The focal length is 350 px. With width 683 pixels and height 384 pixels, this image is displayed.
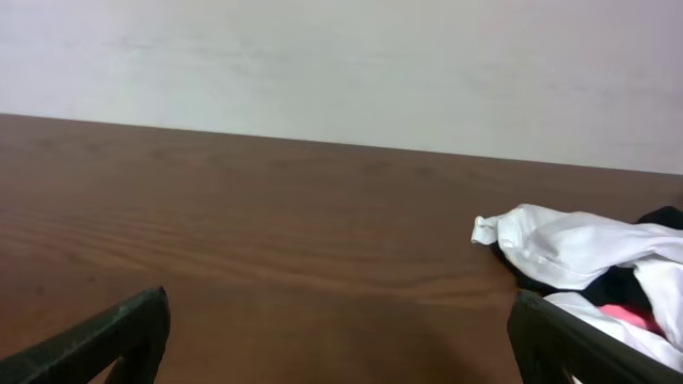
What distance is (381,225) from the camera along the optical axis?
40.9cm

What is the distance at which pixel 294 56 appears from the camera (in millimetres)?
542

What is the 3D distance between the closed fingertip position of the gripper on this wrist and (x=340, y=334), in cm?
20.2

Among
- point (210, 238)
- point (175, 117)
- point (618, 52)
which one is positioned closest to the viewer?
point (210, 238)

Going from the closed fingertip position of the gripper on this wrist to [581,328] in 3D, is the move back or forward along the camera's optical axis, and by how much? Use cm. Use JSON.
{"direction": "back", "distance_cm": 2.3}

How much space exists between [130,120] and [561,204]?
721mm

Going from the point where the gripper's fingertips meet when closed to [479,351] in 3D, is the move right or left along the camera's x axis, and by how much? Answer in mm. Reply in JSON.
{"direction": "right", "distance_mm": 112}

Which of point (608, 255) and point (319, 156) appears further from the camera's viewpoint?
point (319, 156)

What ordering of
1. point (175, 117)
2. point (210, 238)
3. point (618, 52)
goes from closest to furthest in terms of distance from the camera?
1. point (210, 238)
2. point (618, 52)
3. point (175, 117)

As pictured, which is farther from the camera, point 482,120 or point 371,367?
point 482,120

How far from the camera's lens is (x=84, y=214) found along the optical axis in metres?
0.398

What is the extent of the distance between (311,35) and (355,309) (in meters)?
0.410

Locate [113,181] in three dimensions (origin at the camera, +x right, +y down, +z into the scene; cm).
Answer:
(-30.3, -1.2, 46.4)

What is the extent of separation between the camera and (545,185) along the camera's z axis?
518mm

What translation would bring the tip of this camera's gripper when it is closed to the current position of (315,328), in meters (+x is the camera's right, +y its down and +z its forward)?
(-0.019, 0.078, 0.189)

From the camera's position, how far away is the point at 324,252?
0.365 metres

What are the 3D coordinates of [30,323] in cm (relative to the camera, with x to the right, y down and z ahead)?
(-24.5, 10.6, 27.3)

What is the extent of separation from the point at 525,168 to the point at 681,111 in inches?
9.36

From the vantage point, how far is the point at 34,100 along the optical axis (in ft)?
2.076

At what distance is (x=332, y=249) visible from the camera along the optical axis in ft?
1.211

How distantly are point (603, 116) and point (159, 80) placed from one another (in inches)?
28.71

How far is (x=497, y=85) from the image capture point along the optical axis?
533 millimetres

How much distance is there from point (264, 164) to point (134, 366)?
17.93 inches

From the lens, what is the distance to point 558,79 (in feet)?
1.709

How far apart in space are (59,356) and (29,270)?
14.05 inches

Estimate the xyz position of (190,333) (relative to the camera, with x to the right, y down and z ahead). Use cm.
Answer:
(-11.7, 11.3, 27.3)
